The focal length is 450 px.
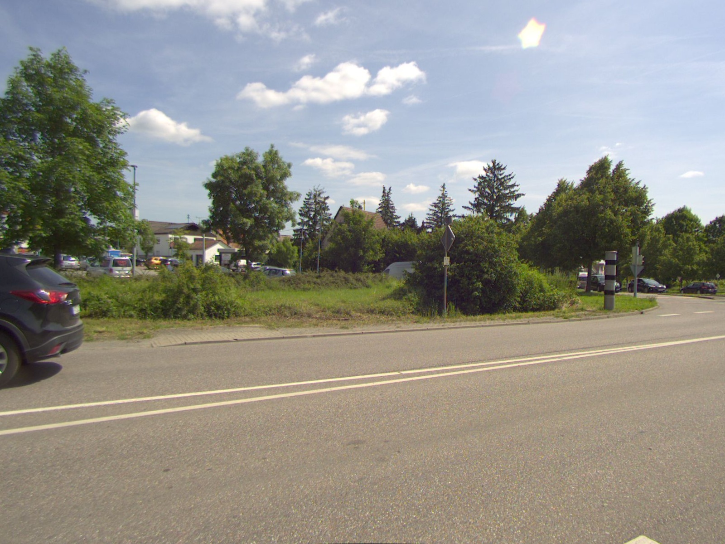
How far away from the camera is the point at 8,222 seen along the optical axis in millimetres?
16817

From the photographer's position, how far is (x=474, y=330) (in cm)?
1122

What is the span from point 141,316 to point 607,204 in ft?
102

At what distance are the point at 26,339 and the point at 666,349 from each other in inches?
425

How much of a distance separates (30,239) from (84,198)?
4028mm

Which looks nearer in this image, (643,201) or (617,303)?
(617,303)

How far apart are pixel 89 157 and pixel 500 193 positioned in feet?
178

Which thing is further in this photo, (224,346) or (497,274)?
(497,274)

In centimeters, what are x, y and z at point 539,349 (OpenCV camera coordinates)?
(344, 145, 856)

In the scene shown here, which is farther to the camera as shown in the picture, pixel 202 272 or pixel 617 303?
pixel 617 303

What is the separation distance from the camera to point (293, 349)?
8.30 m

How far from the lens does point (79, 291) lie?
5813 millimetres

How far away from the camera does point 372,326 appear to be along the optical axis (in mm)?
11396

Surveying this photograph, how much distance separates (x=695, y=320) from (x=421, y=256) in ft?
41.2

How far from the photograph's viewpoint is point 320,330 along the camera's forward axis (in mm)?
10302

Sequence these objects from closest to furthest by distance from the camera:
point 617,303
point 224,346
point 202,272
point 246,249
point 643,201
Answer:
point 224,346
point 202,272
point 617,303
point 246,249
point 643,201

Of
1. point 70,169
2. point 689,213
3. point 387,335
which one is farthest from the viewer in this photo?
point 689,213

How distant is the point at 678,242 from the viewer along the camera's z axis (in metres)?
67.5

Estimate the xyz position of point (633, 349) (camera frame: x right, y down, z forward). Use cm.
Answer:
(546, 149, 885)

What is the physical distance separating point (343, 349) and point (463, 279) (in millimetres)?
12123

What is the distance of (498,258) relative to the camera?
19.6 metres

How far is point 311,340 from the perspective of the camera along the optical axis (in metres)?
9.25

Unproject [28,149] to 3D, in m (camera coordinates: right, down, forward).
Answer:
(-12.42, -4.37, 16.95)
